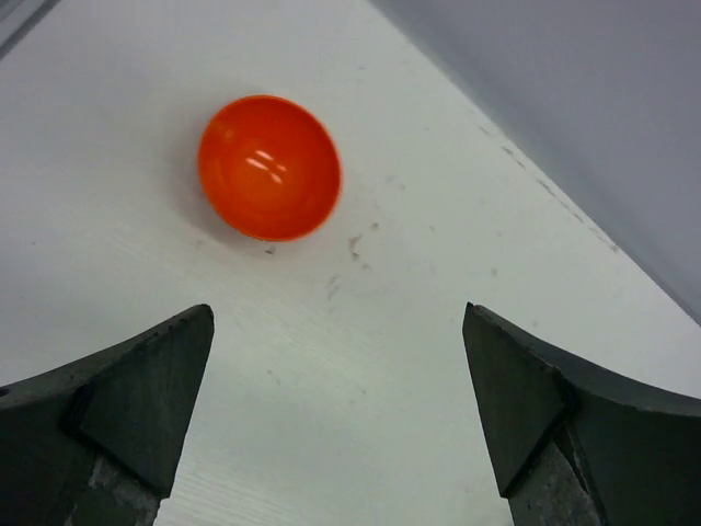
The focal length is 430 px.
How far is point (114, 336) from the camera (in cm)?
31.2
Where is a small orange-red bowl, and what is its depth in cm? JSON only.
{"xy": [268, 158], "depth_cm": 34.9}
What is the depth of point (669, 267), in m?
0.636
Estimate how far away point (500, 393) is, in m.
0.115
